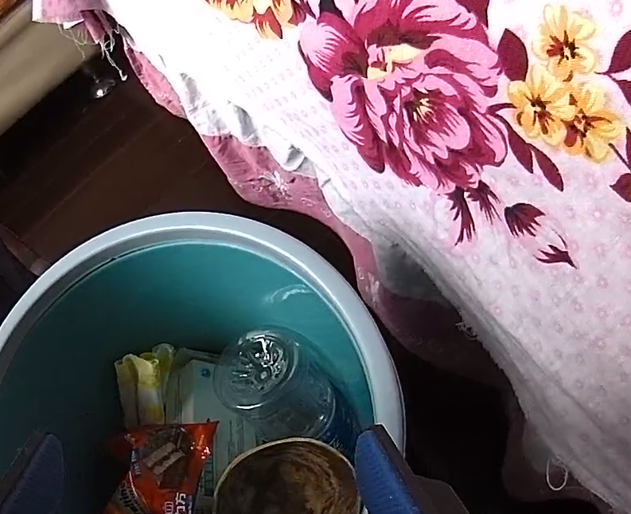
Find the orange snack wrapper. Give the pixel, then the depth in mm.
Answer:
(159, 487), 276 mm

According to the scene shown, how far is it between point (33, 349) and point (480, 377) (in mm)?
359

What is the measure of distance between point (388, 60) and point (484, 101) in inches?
2.01

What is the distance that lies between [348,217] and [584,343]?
226mm

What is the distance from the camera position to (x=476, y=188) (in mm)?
216

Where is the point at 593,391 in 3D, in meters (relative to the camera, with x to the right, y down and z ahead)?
(0.132, 0.056, 0.195)

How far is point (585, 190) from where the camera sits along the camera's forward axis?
16.0 centimetres

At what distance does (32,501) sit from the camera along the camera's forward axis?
0.255ft

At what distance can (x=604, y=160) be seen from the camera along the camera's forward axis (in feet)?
0.478

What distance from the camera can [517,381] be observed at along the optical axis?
0.841 ft

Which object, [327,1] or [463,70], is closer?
[463,70]

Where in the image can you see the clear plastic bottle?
[282,387]

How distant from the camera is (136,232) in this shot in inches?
10.02

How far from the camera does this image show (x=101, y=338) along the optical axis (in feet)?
0.952

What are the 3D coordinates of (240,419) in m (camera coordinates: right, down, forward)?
(-0.048, 0.108, 0.311)

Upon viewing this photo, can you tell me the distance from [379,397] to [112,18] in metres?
0.493

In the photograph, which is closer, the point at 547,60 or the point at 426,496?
the point at 426,496

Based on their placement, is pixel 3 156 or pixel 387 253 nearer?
pixel 387 253

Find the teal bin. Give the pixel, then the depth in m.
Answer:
(91, 292), 0.267 m

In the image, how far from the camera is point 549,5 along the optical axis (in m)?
0.137
